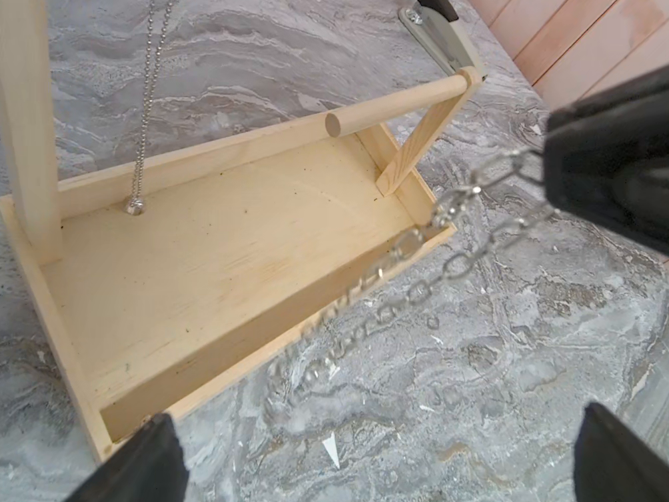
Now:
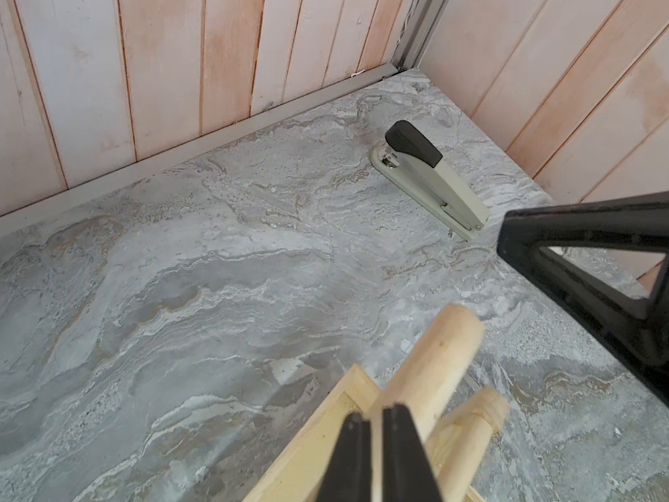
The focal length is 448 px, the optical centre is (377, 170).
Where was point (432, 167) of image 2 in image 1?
[449, 21]
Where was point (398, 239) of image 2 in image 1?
[409, 68]
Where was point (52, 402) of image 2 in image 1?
[142, 45]
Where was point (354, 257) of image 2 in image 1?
[372, 63]
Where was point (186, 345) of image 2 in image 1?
[239, 57]
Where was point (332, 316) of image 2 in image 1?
[348, 88]
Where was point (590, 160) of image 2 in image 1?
[579, 72]
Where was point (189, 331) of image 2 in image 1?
[242, 50]
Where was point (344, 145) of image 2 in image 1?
out of view
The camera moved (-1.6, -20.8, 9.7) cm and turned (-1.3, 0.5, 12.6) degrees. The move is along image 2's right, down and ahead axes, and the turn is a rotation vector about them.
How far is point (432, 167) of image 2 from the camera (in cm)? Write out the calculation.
In image 1: (449, 21)
Lens distortion: small, but non-square pixels can throw off triangulation
Estimated depth: about 48.8 cm
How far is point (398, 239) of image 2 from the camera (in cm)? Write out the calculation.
In image 1: (409, 68)
Lens distortion: small, but non-square pixels can throw off triangulation
Estimated depth: about 47.6 cm
